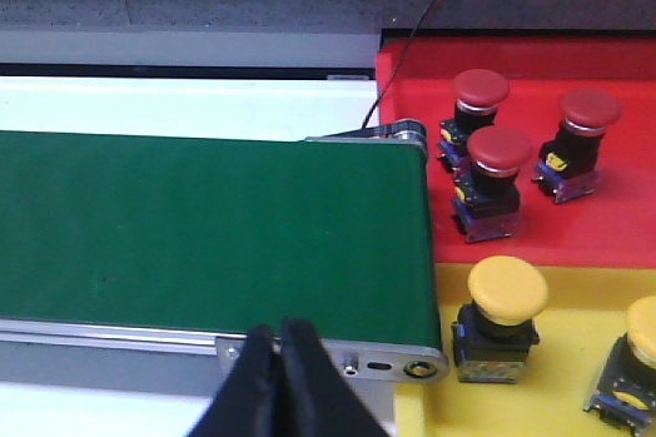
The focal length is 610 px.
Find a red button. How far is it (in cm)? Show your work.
Position in the image: (480, 87)
Opposite edges: (453, 88), (508, 88)
Span in the image = 508 - 453 = 55 px
Actual span: about 3.6 cm
Depth = focal length * actual span / span in the image = 610 * 3.6 / 55 = 39.9 cm
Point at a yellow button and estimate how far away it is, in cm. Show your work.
Position in the image: (507, 287)
Opposite edges: (480, 261), (534, 315)
Span in the image = sqrt((534 - 480)^2 + (315 - 261)^2) = 76 px
Actual span: about 3.6 cm
Depth = focal length * actual span / span in the image = 610 * 3.6 / 76 = 28.9 cm
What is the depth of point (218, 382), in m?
0.36
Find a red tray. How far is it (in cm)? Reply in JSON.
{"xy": [624, 224], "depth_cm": 42.6}
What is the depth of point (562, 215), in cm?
43.4
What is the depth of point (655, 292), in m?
0.37
